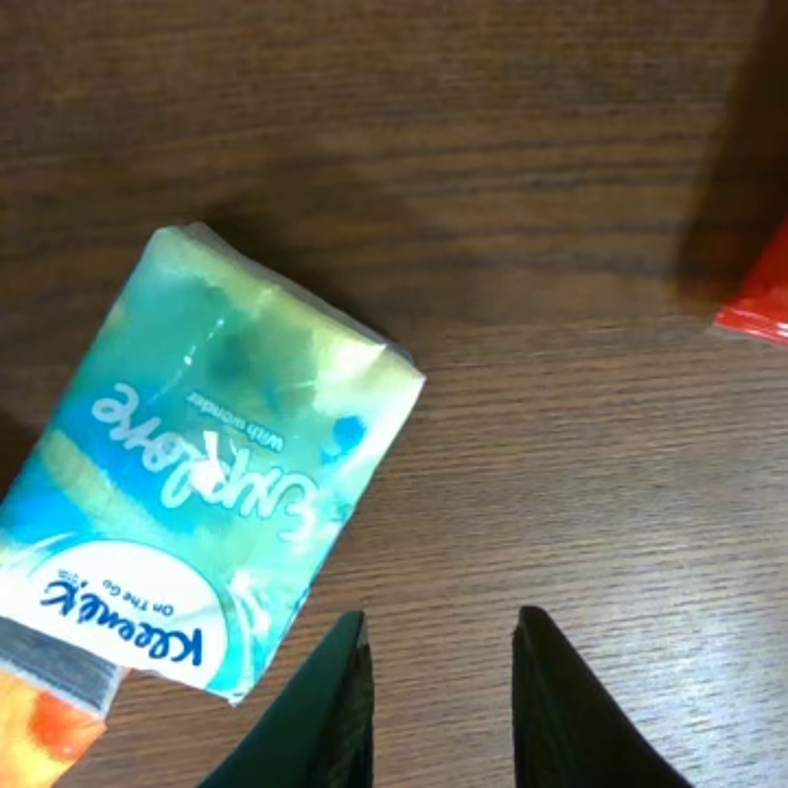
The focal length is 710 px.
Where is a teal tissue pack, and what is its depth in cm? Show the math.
Position in the image: (239, 397)
Opposite edges: (97, 653), (299, 290)
Apparent size = sqrt((299 - 97)^2 + (653 - 290)^2) = 415 px
Real size: about 7.4 cm
Distance = focal length * real size / apparent size = 710 * 7.4 / 415 = 12.7 cm
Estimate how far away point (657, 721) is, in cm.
18.5
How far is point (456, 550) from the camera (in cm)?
16.4
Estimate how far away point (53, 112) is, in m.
0.131
